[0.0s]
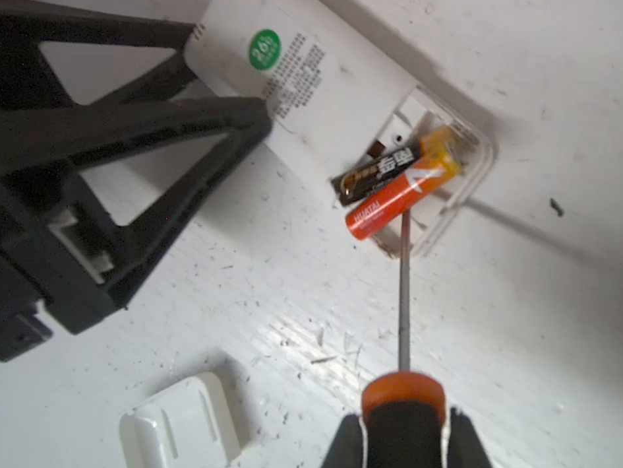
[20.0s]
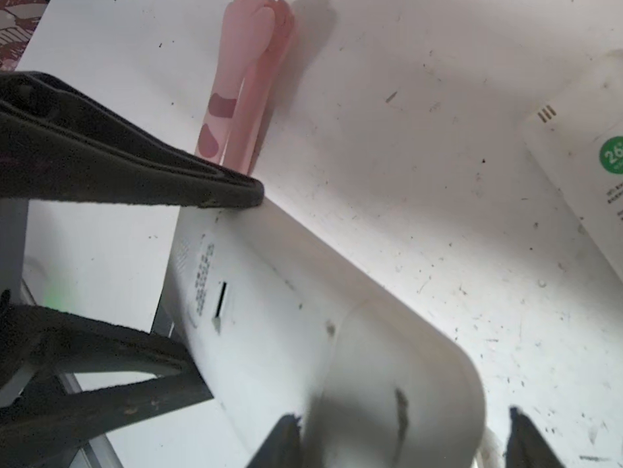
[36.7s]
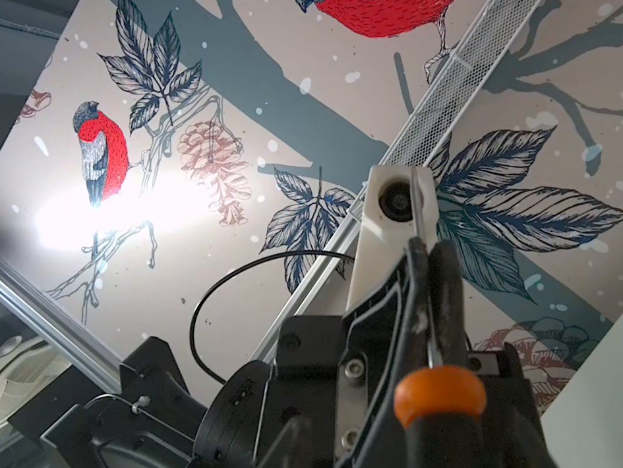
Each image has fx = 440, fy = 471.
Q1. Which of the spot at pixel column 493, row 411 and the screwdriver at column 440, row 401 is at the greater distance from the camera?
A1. spot at pixel column 493, row 411

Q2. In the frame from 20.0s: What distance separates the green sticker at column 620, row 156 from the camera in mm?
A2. 156

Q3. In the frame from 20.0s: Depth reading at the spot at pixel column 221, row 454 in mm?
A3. 293

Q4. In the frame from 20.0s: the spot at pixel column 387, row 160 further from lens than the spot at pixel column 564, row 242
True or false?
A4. true

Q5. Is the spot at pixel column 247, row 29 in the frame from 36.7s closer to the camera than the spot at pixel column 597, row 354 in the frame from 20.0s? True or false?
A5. false

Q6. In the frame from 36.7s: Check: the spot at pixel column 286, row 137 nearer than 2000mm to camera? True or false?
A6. true

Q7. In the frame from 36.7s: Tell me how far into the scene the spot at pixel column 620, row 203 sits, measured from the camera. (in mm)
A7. 552

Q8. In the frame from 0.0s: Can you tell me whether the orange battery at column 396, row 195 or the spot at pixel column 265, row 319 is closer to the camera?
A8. orange battery at column 396, row 195

